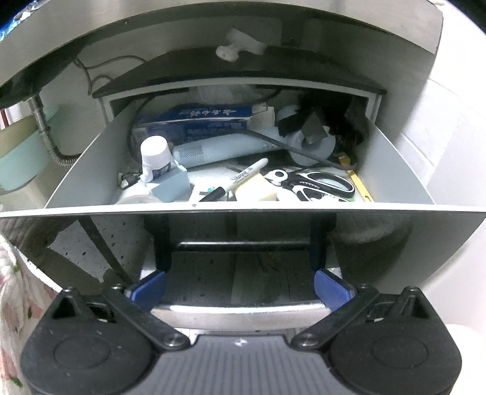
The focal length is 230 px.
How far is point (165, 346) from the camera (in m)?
0.05
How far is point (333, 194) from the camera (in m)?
0.30
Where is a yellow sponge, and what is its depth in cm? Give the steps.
Location: (257, 188)
Opposite edges: (237, 187), (275, 187)
Size in the image = 275 - 237 = 38 px
Physical size: about 5.0 cm
Depth = focal length * physical size / size in the image = 230 * 5.0 / 38 = 30.3 cm
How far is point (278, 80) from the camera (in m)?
0.28
